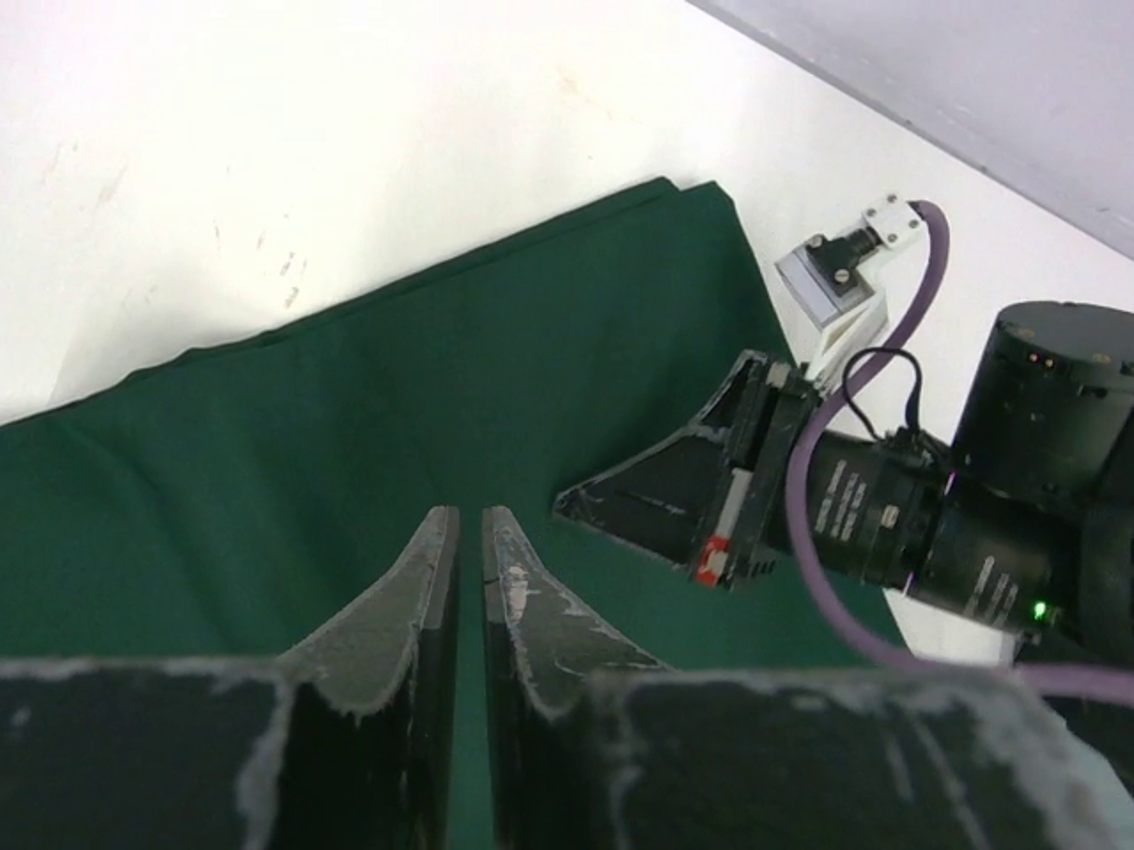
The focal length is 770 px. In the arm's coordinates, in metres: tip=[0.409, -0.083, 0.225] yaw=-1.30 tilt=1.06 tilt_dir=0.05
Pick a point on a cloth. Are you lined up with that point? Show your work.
Cloth: at (172, 517)
Going straight down, the gripper lands at: (307, 531)
Gap right in the picture ≈ -0.057 m
Gap up in the picture ≈ 0.005 m
Picture right, in the arm's axes = (cos(yaw), sin(yaw)) = (cos(-1.30), sin(-1.30)) = (0.267, -0.964)
Picture up, in the arm's axes = (-sin(yaw), cos(yaw)) = (0.964, 0.267)
Move = gap right × picture right + gap up × picture up = -0.057 × (0.267, -0.964) + 0.005 × (0.964, 0.267) = (-0.010, 0.056) m
New position = tip + move = (0.409, -0.083) + (-0.010, 0.056) = (0.399, -0.027) m
Length of the move = √((-0.010)² + 0.056²) = 0.057 m
Lined up (within 0.02 m)? 0.057 ≥ 0.02, so no
